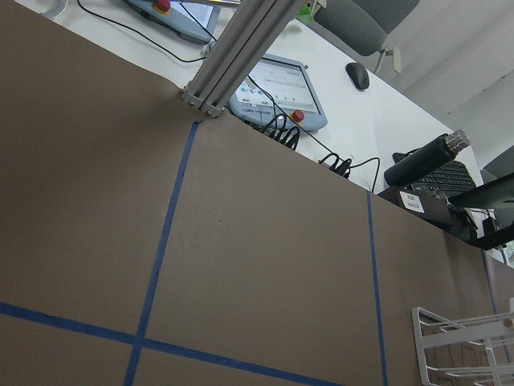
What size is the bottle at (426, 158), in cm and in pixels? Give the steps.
Real size ≈ 22.6 cm
Endpoints: (387, 181), (466, 136)
Size in the image = √((466 - 387)² + (181 - 136)²) = 91 px
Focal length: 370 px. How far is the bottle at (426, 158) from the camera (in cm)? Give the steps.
Depth = focal length × real size / size in the image = 370 × 22.6 / 91 = 91.9 cm
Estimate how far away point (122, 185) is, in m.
0.487
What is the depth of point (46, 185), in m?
0.434
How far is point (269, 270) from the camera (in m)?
0.557
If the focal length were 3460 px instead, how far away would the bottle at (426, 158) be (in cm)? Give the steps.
Depth = focal length × real size / size in the image = 3460 × 22.6 / 91 = 859.3 cm
